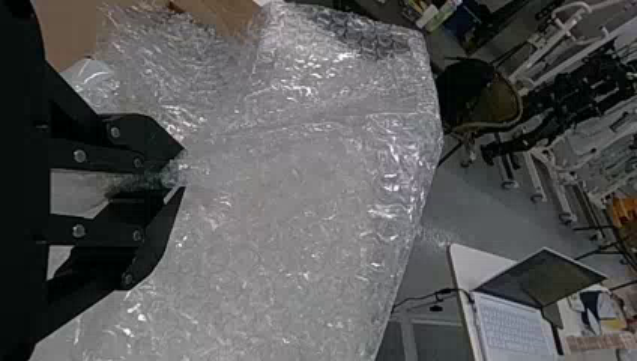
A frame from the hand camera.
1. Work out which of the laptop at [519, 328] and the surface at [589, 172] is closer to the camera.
The laptop at [519, 328]
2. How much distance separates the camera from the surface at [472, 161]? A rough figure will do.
2.8 meters
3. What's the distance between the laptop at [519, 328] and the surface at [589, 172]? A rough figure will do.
4.6 meters
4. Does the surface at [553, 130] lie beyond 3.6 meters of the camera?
No
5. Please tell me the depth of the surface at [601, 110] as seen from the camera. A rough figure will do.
2.6 meters
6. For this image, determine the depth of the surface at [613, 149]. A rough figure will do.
4.0 meters
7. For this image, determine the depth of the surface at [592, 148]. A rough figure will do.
4.0 meters
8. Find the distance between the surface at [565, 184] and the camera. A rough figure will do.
4.1 meters
